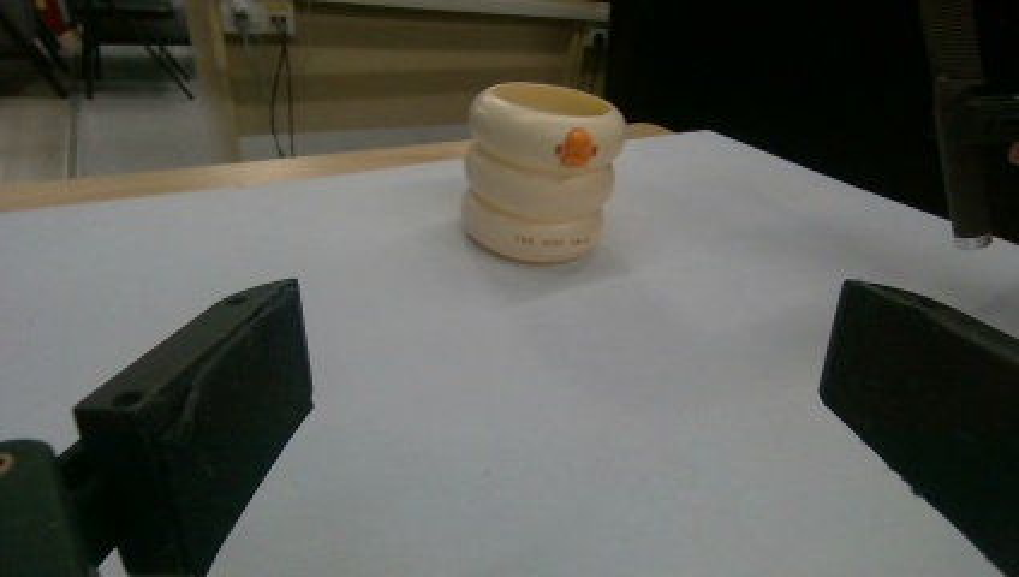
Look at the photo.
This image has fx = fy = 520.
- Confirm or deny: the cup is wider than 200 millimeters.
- no
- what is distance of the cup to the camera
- Depth: 302 millimeters.
